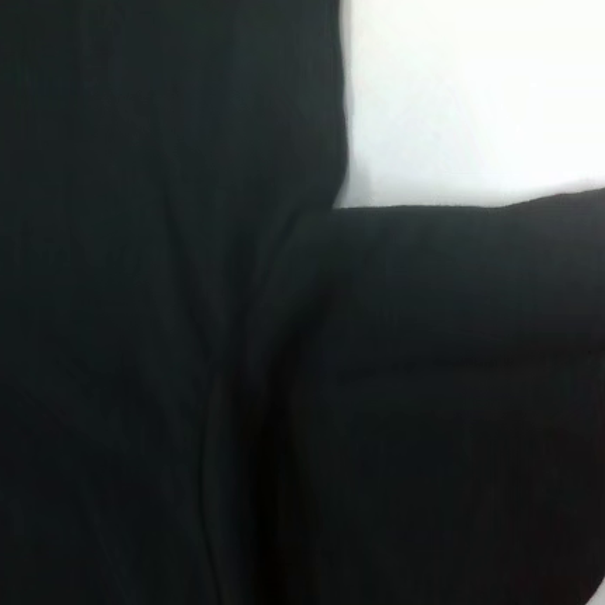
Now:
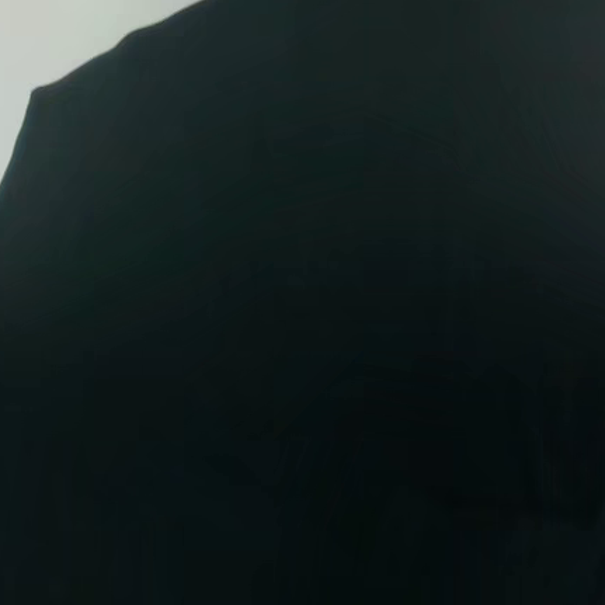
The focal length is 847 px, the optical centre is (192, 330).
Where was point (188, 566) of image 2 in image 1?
out of view
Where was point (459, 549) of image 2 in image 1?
[110, 305]
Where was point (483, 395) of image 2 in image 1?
[120, 136]
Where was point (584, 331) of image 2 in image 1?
[207, 40]
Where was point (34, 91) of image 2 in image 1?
out of view
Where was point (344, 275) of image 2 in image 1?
out of view
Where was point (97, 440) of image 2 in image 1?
out of view
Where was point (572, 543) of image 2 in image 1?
[211, 266]
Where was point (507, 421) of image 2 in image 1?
[144, 158]
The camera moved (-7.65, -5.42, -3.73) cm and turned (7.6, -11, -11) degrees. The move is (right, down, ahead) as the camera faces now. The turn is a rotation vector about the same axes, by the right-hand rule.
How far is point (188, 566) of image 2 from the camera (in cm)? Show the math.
In image 1: out of view, so can't triangulate
Depth by eye ≈ 41.1 cm
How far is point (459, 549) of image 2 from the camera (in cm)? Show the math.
In image 1: (110, 305)
Lens distortion: small
Without the rotation = (110, 305) rotated by (-7.6, 11, 11) degrees = (268, 418)
Shift in x = 268 − 459 = -191 px
Pixels from centre = 268 − 192 = 76 px
Depth = (focal length × move right − pixels from centre × move ahead) / shift = (847 × (-7.65) − 76 × (-3.73)) / (-191) = (-6479.55 − (-283.48)) / (-191) = -6196.07 / (-191) = 32.4 cm
